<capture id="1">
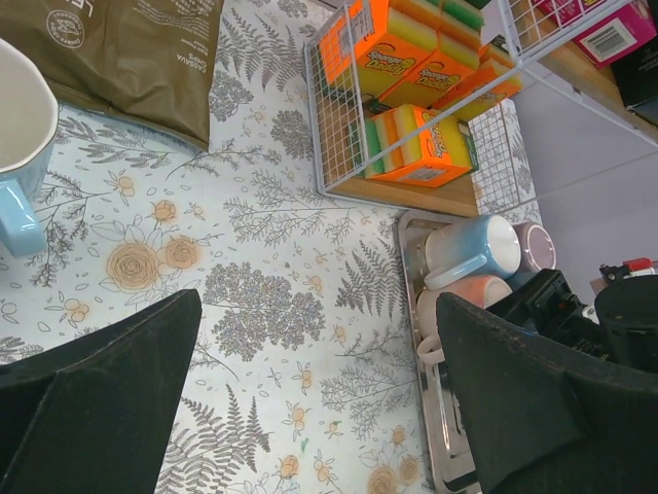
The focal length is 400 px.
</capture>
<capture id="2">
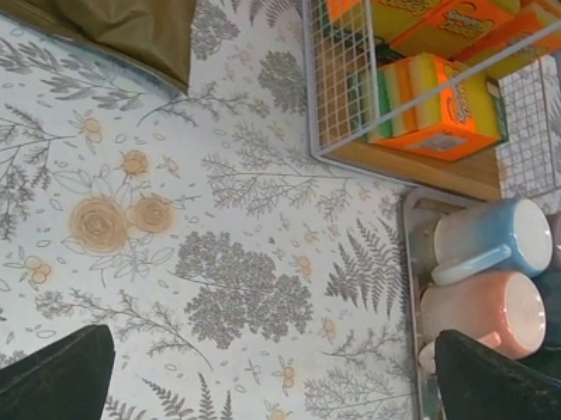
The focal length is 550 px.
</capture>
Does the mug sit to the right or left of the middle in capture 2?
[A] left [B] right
B
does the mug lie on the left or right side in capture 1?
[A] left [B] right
A
